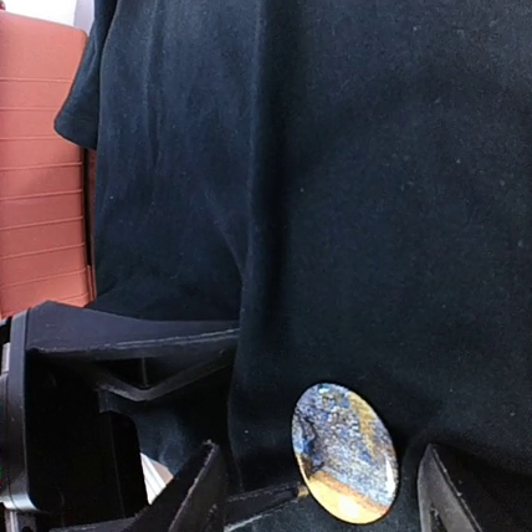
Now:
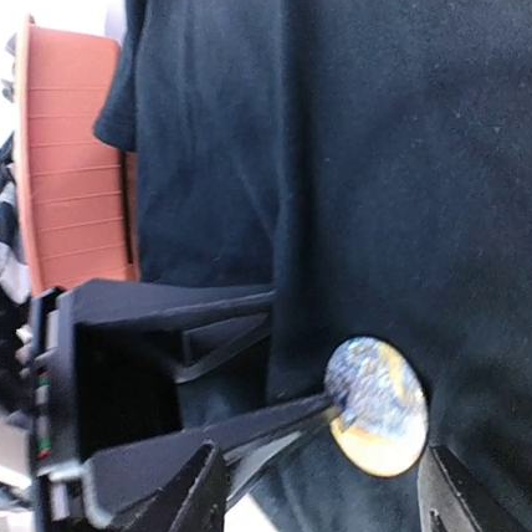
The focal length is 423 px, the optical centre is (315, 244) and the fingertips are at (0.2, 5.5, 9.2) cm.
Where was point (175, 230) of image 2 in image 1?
[132, 240]
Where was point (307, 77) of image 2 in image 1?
[284, 96]
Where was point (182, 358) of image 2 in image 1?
[139, 381]
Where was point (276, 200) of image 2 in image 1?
[245, 228]
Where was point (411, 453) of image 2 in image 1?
[381, 506]
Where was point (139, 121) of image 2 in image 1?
[102, 119]
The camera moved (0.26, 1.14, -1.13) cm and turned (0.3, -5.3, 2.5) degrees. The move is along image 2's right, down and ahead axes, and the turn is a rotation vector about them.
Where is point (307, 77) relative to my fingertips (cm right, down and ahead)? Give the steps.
Same point in image 1: (284, 96)
Lens distortion: too large to triangulate
Depth: about 12.9 cm
Right of the camera: about -0.3 cm
Down from the camera: about -5.4 cm
Offset = (right, down, depth) - fingertips = (-0.3, -5.4, 12.9) - (0.2, 5.5, 9.2) = (-0.5, -10.9, 3.7) cm
If I closed now, would that point be between the fingertips? no
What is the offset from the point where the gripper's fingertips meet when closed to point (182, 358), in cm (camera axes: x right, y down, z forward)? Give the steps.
Same point in image 1: (139, 381)
Lens distortion: too large to triangulate
Depth: about 16.6 cm
Right of the camera: about -5.6 cm
Down from the camera: about 4.7 cm
Offset = (right, down, depth) - fingertips = (-5.6, 4.7, 16.6) - (0.2, 5.5, 9.2) = (-5.8, -0.8, 7.4) cm
If I closed now, would that point be between the fingertips? no
